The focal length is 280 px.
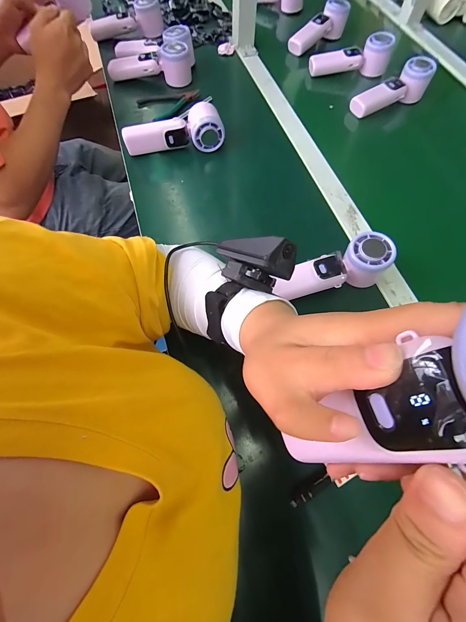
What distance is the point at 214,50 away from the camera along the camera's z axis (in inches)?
25.30

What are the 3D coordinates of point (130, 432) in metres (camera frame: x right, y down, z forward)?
(-0.068, 0.081, 0.185)

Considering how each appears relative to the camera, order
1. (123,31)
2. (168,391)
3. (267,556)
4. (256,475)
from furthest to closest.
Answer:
(123,31) > (256,475) > (267,556) > (168,391)

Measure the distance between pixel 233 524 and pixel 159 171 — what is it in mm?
511

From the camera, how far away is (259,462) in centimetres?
43.0

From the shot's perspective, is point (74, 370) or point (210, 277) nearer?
point (74, 370)

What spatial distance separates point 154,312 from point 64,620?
191 mm

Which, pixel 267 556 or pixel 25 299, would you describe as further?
pixel 267 556

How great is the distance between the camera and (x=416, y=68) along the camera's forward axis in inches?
20.93

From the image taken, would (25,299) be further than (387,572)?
Yes

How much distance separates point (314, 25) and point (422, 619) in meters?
0.925

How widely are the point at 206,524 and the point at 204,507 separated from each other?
11 millimetres

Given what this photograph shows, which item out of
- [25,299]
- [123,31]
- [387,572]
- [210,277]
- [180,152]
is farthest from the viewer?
[123,31]

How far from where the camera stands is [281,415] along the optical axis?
0.106 meters

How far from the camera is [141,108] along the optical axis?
54.9 centimetres

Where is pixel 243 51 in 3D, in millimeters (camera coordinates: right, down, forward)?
(25, -599, 637)

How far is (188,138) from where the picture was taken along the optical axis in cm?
48.0

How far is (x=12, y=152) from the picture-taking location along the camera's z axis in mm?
458

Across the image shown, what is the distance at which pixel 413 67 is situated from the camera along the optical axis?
0.533m

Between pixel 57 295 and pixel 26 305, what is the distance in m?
0.019

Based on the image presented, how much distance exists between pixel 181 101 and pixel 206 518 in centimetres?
66.8

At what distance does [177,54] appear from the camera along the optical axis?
21.27 inches

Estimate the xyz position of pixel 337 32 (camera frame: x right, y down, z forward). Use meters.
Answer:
(0.247, -0.659, 0.654)
